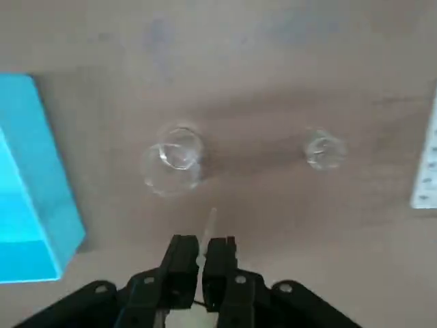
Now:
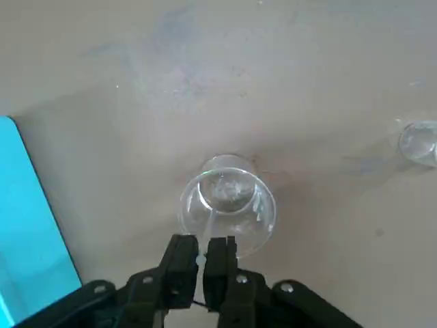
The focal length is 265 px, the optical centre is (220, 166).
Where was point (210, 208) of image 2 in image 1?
[169, 164]
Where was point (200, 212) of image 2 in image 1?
[161, 165]
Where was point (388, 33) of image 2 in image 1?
[306, 65]
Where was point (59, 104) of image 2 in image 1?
[69, 73]
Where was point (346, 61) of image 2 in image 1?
[275, 79]
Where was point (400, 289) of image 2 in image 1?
[287, 234]
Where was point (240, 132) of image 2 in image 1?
[195, 115]
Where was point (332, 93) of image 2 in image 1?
[262, 100]
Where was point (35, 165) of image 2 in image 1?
[48, 113]
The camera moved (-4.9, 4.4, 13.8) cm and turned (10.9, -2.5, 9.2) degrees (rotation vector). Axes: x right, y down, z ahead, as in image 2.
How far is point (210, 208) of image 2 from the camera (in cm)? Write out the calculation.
Match in image 1: (169, 164)
Lens distortion: small
Corrected for the turn = (169, 164) rotated by (-10.9, 2.5, -9.2) degrees = (184, 222)
Parallax in x = 184 - 210 = -26 px
Pixels from centre = 184 - 220 = -36 px
Depth = (focal length * move right - pixels from centre * move ahead) / parallax = (265 * (-4.9) - (-36) * 13.8) / (-26) = (-1298.5 - (-496.8)) / (-26) = -801.7 / (-26) = 30.8 cm
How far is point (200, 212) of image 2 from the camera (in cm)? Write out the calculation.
Match in image 1: (161, 165)
Lens distortion: small
Corrected for the turn = (161, 165) rotated by (-10.9, 2.5, -9.2) degrees = (177, 224)
Parallax in x = 177 - 200 = -23 px
Pixels from centre = 177 - 220 = -43 px
Depth = (focal length * move right - pixels from centre * move ahead) / parallax = (265 * (-4.9) - (-43) * 13.8) / (-23) = (-1298.5 - (-593.4)) / (-23) = -705.1 / (-23) = 30.7 cm
